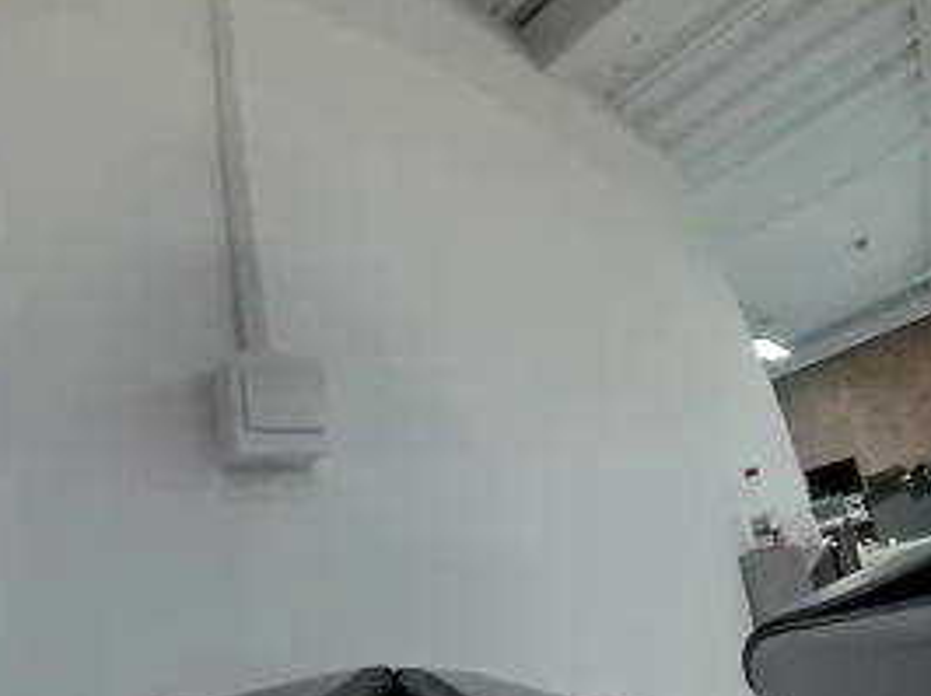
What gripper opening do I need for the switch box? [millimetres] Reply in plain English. Around 82 millimeters across.
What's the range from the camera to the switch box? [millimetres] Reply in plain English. Roughly 383 millimeters from the viewpoint.
